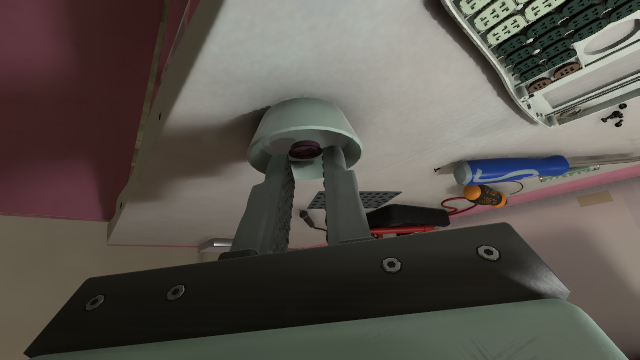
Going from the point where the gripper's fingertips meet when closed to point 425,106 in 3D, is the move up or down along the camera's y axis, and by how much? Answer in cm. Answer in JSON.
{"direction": "up", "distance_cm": 3.3}

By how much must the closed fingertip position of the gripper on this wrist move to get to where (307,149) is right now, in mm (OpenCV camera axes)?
(0, -8, -9)

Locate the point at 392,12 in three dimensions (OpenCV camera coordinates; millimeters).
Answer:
(26, -60, 94)

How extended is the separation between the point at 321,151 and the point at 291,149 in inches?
0.67

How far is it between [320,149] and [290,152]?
0.055 ft

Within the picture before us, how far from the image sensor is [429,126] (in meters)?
0.168

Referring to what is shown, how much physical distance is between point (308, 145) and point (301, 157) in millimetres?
17

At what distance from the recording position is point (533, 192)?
0.341 metres

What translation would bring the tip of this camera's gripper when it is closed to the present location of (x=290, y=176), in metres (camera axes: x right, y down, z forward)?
(-0.009, 0.007, -0.008)

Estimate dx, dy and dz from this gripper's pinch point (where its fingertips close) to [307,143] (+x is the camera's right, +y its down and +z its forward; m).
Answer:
(0.000, -0.011, -0.012)

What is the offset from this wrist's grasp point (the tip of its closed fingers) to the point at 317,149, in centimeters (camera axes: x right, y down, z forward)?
(0.5, -0.8, -0.8)

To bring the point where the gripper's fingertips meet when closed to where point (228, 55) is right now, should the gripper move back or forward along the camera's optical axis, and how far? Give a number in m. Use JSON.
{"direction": "back", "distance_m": 0.047}

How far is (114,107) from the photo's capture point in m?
0.481

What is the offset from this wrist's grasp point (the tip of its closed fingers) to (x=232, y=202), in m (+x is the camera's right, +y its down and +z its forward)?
(-0.086, 0.032, 0.128)

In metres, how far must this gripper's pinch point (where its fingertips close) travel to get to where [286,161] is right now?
0.016

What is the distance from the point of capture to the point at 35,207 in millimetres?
373

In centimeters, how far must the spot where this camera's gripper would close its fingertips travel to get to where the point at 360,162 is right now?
7.1

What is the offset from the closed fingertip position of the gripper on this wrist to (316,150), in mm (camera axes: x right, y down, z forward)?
(5, -8, -7)

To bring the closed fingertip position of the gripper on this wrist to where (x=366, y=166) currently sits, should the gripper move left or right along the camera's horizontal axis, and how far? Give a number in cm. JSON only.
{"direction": "right", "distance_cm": 4.5}

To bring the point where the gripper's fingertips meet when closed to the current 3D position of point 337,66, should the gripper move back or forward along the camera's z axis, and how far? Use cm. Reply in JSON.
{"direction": "back", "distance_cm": 3.7}
